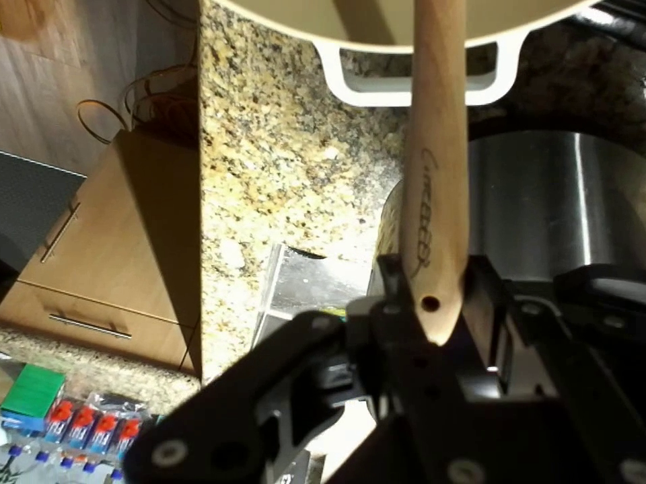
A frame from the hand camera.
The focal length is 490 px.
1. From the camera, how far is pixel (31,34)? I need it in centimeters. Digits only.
157.8
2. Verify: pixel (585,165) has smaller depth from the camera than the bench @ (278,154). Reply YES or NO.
YES
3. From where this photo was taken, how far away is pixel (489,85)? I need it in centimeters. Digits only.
20.1
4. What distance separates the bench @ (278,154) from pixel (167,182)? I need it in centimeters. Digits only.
120.1
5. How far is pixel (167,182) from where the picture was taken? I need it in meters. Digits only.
1.612
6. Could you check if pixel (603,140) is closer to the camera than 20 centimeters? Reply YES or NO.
NO
